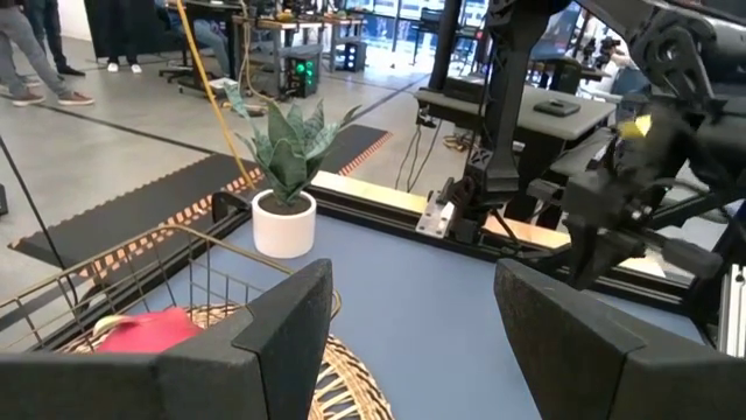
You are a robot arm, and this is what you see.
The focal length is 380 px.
1. Suppose the green leaf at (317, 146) were carried across to the other side of the gripper. Would the gripper then be to the right of it, as the camera sees it?
no
2. To separate the green plant from the gripper, is it good advice to move the green plant toward the camera image's left?
yes
